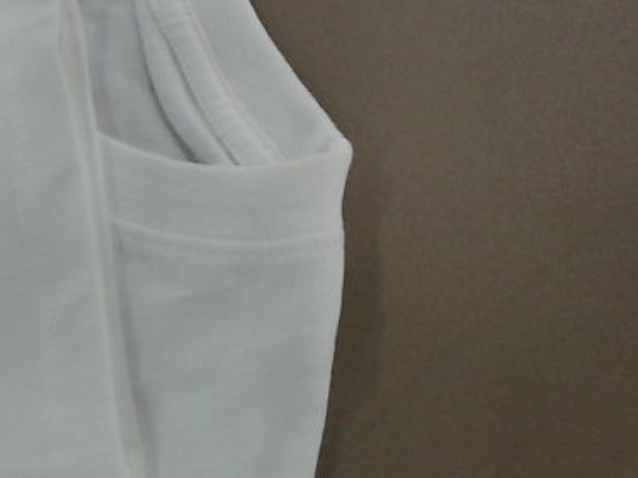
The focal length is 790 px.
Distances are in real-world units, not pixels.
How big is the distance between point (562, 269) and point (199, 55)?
0.379 feet

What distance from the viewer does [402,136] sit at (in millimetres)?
213

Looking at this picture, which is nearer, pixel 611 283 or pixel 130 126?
pixel 611 283

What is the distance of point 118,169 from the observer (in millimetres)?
217

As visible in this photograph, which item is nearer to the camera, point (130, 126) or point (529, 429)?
point (529, 429)

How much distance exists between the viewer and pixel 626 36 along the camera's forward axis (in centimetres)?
21.0

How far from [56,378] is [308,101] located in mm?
99

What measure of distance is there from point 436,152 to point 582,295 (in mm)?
53

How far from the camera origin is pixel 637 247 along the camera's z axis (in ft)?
0.659

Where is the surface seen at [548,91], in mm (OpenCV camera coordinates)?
(62, -40, 210)

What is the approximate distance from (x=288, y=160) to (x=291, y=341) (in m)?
0.047

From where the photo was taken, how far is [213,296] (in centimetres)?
20.7

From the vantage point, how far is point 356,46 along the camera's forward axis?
21.9cm

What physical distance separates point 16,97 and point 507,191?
14.0cm

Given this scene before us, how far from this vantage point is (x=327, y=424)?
0.664 feet

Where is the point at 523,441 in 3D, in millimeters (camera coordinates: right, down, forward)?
(50, 50, 196)

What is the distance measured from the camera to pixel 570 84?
21.0 centimetres

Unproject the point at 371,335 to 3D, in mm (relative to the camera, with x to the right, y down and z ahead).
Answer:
(14, 25, 205)

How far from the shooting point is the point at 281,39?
8.74 inches

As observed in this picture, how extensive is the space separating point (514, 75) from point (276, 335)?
95mm
